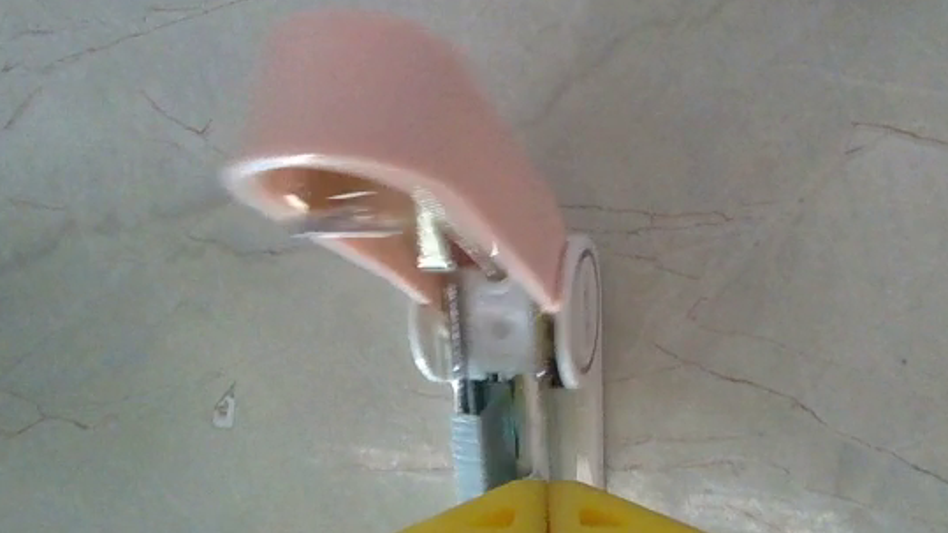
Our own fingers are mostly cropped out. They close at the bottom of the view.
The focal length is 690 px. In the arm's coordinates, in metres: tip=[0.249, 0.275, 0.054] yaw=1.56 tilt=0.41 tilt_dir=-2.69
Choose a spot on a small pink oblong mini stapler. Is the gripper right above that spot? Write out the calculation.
Small pink oblong mini stapler: pixel (403, 150)
Where the gripper would land: (584, 423)
Error right in the picture ≈ -0.011 m
Error up in the picture ≈ 0.048 m
Picture right, in the arm's axes = (cos(yaw), sin(yaw)) = (cos(1.56), sin(1.56)) = (0.011, 1.000)
Picture up, in the arm's axes = (-sin(yaw), cos(yaw)) = (-1.000, 0.011)
Move = error right × picture right + error up × picture up = -0.011 × (0.011, 1.000) + 0.048 × (-1.000, 0.011) = (-0.048, -0.010) m
Goal = tip + move = (0.249, 0.275) + (-0.048, -0.010) = (0.201, 0.265) m
Length of the move = √((-0.048)² + (-0.010)²) = 0.049 m
Lined up (within 0.02 m)? 0.049 ≥ 0.02, so no
